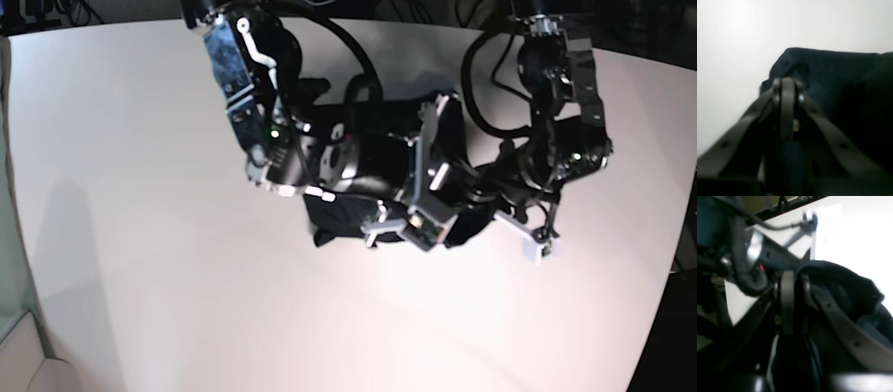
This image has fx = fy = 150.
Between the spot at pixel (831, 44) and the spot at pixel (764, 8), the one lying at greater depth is the spot at pixel (831, 44).
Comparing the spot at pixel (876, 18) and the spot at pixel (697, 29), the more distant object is the spot at pixel (876, 18).
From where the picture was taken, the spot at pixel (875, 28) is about 21.7 centimetres away.
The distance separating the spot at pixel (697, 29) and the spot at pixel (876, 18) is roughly 22.5 centimetres.
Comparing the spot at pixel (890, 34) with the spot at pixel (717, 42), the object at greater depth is the spot at pixel (890, 34).
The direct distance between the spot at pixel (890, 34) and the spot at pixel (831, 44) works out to 10.8 centimetres.
